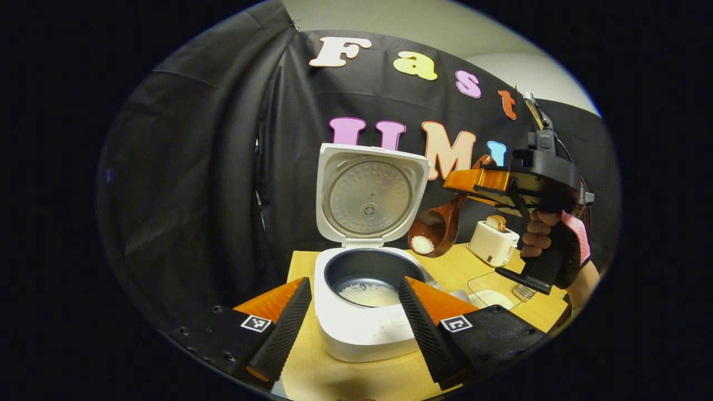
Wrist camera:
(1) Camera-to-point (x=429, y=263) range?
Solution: Around 59.6 centimeters.
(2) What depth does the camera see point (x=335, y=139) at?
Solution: About 65.0 centimeters from the camera.
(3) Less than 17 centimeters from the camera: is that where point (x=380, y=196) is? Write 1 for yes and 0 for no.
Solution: 0
